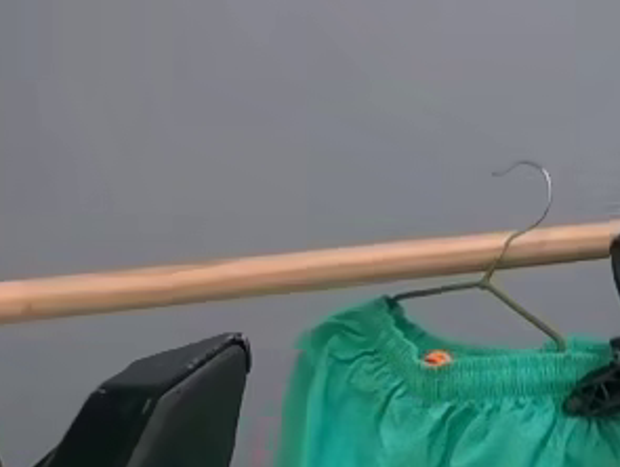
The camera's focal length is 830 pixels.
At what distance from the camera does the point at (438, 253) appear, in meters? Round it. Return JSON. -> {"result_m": 0.43}
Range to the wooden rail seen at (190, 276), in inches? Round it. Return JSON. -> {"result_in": 18}
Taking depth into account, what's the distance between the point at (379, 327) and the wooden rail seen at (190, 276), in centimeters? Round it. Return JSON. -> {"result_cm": 11}
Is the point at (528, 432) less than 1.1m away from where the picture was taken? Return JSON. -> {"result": true}
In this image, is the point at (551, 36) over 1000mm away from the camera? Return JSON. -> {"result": false}
